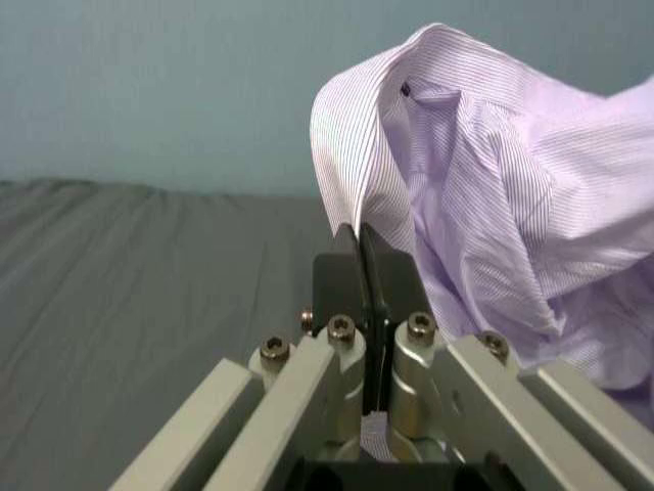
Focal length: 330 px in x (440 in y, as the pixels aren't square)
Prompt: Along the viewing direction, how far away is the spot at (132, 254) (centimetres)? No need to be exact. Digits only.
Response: 51

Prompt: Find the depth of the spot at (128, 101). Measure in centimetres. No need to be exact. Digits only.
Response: 58

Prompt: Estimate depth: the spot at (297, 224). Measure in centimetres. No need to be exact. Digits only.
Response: 58

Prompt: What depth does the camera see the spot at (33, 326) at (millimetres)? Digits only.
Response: 416

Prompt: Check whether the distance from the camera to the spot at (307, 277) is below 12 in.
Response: No

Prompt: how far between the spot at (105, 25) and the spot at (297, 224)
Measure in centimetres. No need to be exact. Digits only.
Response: 38

